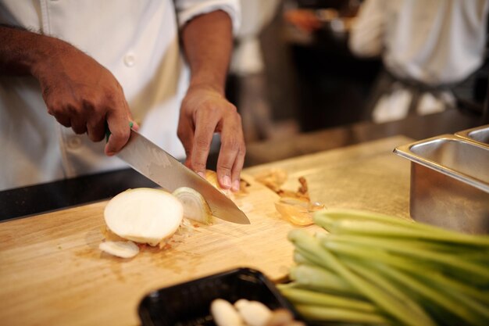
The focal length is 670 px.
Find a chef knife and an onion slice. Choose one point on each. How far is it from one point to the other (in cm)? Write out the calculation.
Chef knife: at (176, 176), depth ≈ 85.0 cm
Onion slice: at (144, 215), depth ≈ 78.8 cm
Offset across the image ≈ 5.5 cm
Depth offset = 85.0 - 78.8 = 6.2 cm
Total distance = √(offset across the image² + depth offset²) = √(5.5² + 6.2²) = 8.3 cm
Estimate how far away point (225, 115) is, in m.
0.89
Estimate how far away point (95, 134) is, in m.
0.84
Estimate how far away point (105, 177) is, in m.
1.00
